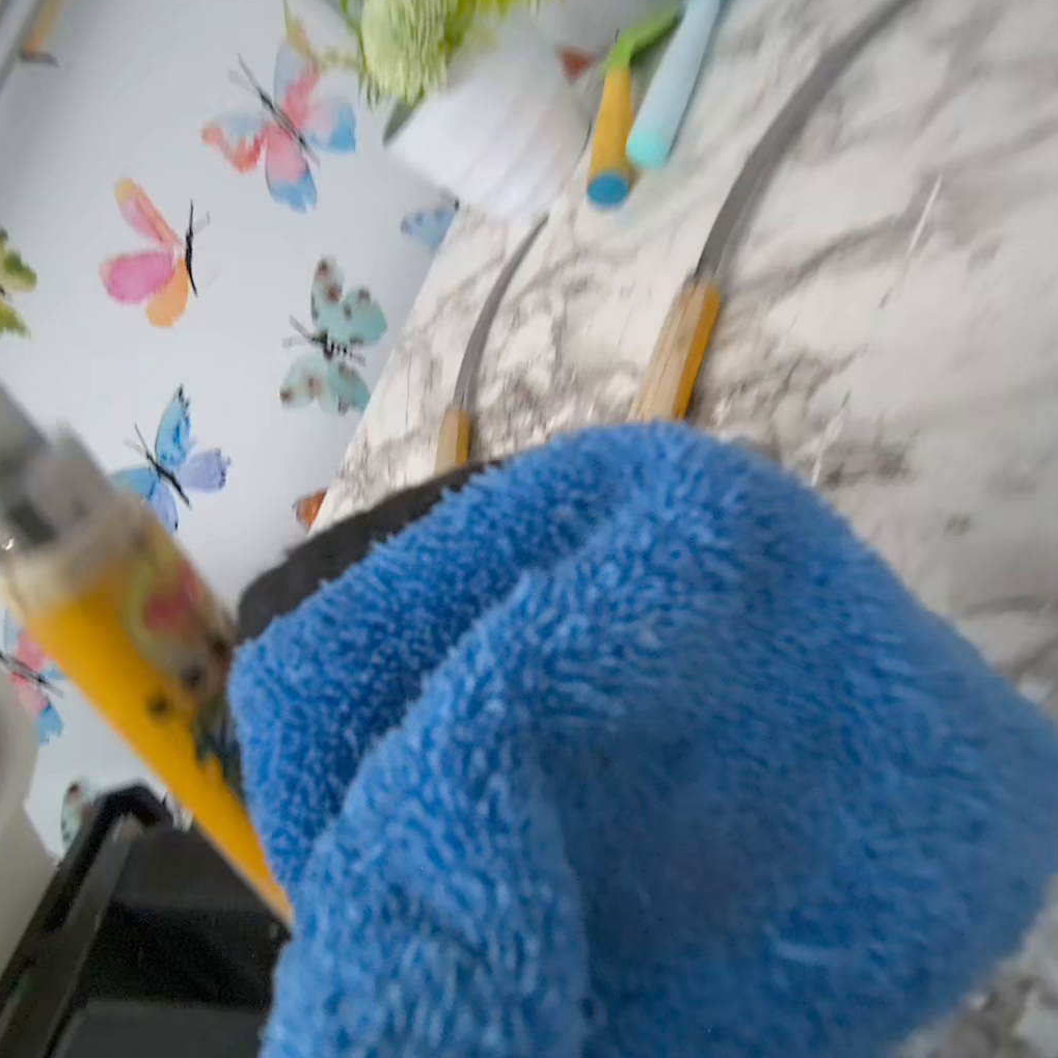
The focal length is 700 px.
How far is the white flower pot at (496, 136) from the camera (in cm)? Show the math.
Physical span ≈ 11.2 cm
Edges: (450, 75), (562, 189)
Span in pixels = √((562 − 450)² + (189 − 75)²) = 160 px
Distance from the camera = focal length × physical span / span in pixels = 700 × 11.2 / 160 = 49.0 cm
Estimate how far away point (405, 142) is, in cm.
48.9
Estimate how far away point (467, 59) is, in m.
0.440
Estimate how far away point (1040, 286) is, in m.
0.208
